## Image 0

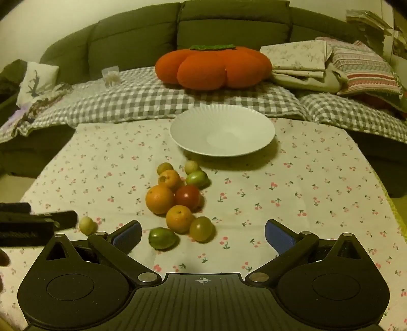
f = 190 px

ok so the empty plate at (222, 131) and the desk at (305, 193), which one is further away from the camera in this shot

The empty plate.

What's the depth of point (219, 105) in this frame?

About 0.440m.

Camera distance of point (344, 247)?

About 0.069m.

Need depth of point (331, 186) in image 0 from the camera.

About 0.277m.

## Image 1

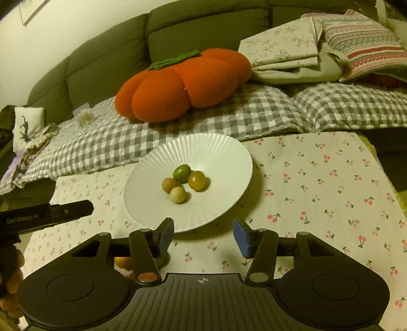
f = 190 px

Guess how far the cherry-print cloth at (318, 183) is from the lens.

About 0.249m.

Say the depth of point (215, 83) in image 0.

About 0.432m.

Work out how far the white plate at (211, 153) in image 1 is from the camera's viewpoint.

About 0.333m.

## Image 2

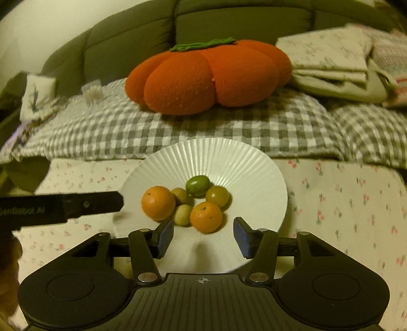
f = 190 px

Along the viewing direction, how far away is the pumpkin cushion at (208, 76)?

About 0.263m.

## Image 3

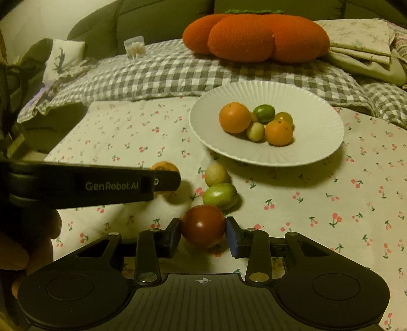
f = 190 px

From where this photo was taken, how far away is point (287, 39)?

About 0.250m.

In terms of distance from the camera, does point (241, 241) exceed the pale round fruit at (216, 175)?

No.

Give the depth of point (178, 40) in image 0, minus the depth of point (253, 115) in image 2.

0.497m.

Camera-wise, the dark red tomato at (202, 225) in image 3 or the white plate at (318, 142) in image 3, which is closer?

The dark red tomato.

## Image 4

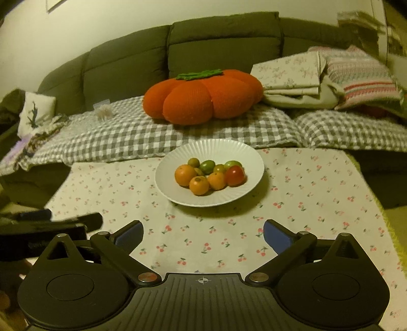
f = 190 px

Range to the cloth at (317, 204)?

About 0.291m.

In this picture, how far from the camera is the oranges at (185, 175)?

About 0.340m.

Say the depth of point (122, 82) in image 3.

About 0.397m.

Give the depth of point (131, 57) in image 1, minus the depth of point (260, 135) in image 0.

0.371m.

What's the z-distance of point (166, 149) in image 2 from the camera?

About 0.289m.

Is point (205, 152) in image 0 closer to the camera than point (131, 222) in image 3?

No.

